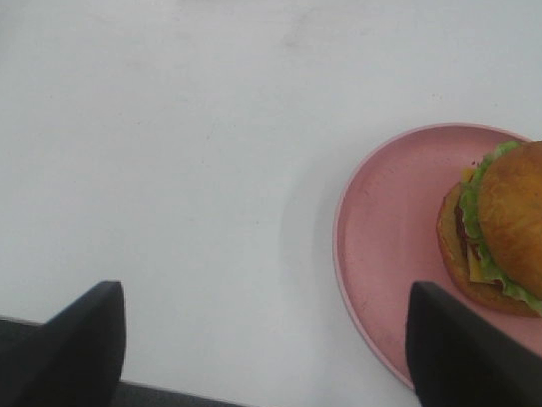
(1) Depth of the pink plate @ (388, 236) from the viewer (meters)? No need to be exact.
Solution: The camera is 0.37m from the pink plate @ (388, 236).
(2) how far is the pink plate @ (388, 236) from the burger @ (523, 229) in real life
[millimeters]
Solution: Around 89mm, point to point.
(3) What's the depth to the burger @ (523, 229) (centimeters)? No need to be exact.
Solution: The depth is 33cm.
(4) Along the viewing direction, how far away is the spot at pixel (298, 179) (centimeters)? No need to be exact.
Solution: 39cm, roughly.
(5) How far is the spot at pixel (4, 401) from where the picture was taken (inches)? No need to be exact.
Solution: The depth is 3in.
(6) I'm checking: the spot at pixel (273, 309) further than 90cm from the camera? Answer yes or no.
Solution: no
